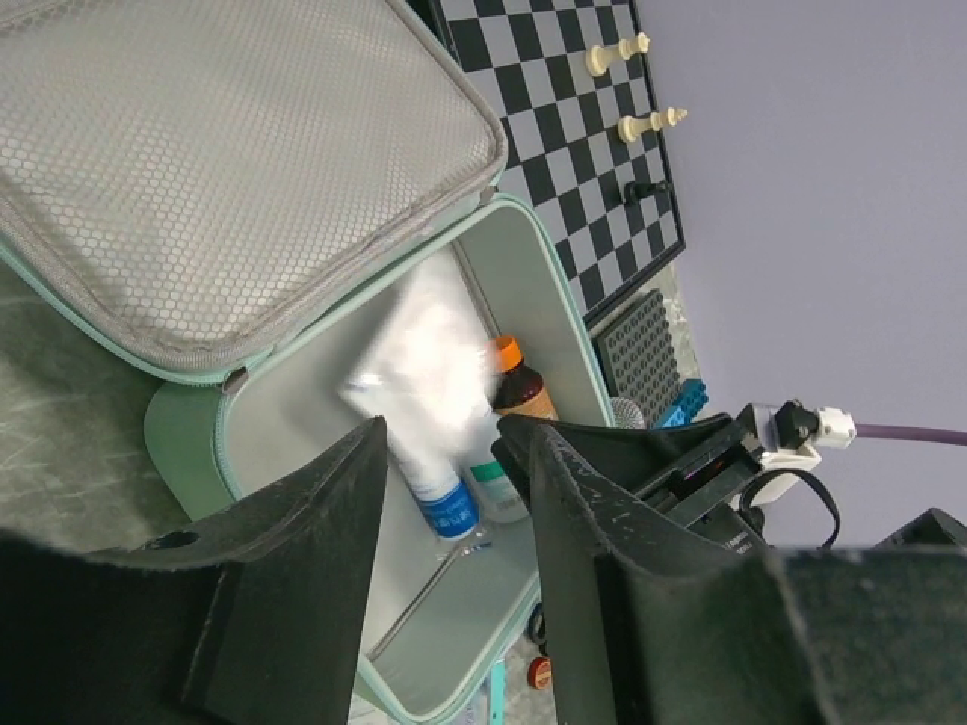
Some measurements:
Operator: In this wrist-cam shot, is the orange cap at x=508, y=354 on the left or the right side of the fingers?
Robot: right
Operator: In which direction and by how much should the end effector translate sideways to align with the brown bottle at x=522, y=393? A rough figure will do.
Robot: right: 33 millimetres
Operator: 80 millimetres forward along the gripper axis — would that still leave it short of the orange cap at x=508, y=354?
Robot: yes
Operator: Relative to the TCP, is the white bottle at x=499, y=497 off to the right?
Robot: yes
